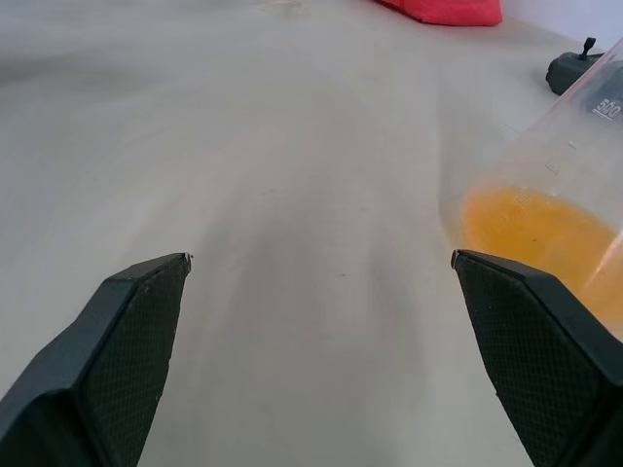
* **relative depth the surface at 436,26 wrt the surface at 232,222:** 37.2 centimeters.
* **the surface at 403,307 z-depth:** 17.4 centimeters.
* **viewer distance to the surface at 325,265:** 18.7 centimeters.
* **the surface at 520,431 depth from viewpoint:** 7.2 centimeters.
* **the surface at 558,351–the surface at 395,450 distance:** 8.0 centimeters.
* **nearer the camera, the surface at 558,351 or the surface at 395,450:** The surface at 558,351.
